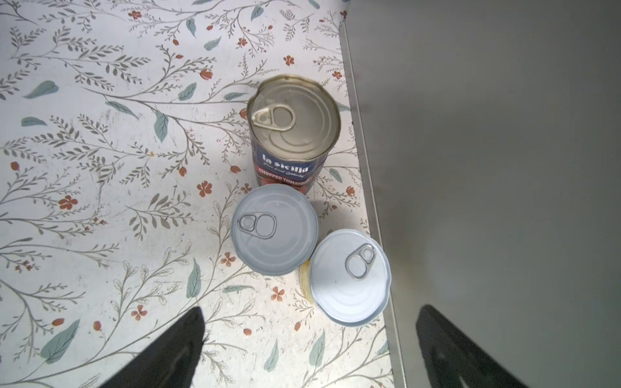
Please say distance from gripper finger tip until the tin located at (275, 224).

Around 4.1 inches to the tin located at (275, 224).

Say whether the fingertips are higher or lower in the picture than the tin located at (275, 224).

The fingertips are lower in the picture.

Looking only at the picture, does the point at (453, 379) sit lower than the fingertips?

Yes.

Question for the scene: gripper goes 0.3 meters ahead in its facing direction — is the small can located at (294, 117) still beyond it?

no

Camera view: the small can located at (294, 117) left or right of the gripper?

Left, that's it.

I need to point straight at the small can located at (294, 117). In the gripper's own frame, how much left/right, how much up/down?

Shift 0.4 inches left and 2.4 inches up.

